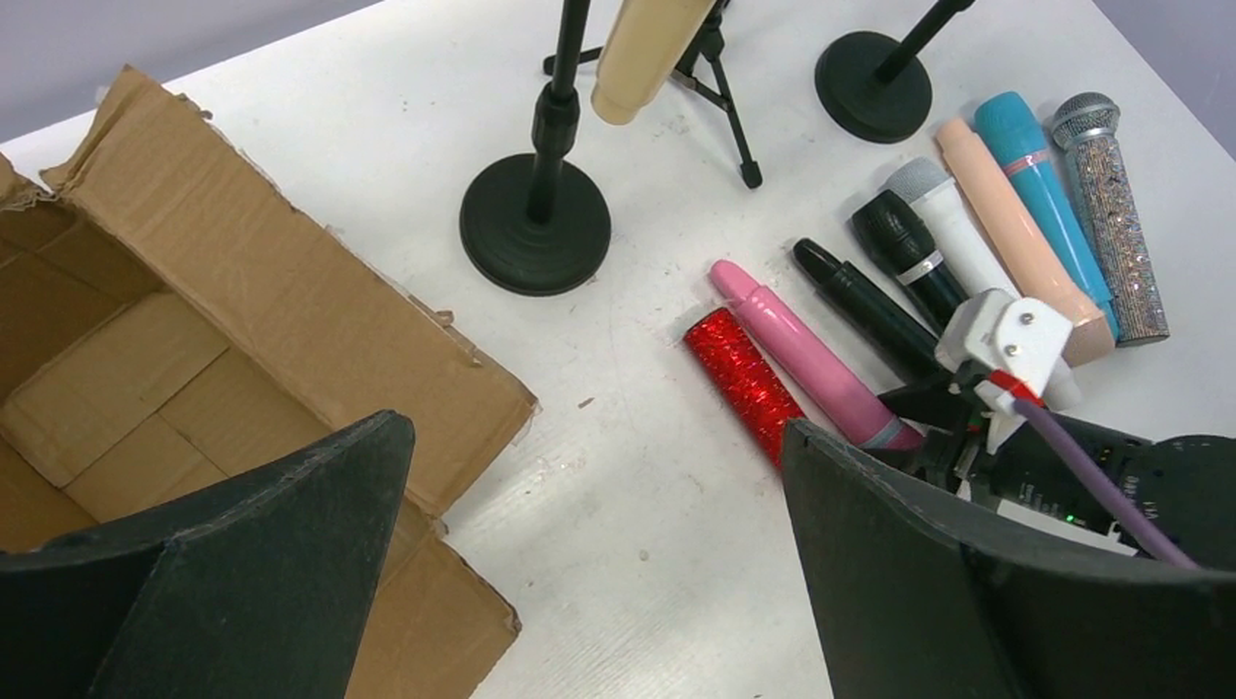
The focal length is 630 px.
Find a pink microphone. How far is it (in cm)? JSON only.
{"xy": [847, 401], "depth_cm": 44.5}
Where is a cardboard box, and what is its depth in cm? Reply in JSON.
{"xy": [242, 284], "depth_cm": 27.4}
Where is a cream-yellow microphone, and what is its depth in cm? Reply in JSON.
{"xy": [655, 29], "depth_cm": 24.8}
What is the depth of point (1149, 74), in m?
0.65
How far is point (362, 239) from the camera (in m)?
0.44
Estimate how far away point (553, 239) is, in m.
0.45
